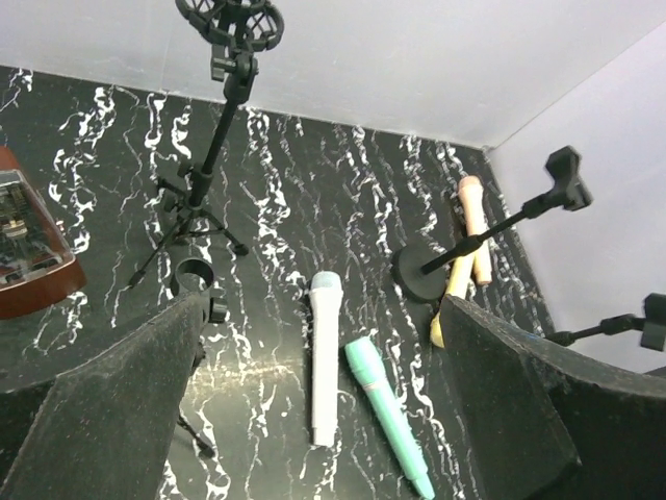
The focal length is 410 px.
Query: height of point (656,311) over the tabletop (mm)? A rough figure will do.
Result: 276
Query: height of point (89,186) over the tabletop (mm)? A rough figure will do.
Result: 0
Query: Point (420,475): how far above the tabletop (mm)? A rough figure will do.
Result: 28
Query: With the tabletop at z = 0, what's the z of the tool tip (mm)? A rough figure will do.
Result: 403
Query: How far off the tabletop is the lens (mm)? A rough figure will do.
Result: 531
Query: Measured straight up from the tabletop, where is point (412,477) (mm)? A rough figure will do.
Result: 22
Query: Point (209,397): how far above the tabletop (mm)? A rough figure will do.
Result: 0
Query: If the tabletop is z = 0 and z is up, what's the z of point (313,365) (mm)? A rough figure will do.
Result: 17
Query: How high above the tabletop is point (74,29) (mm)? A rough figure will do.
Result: 77
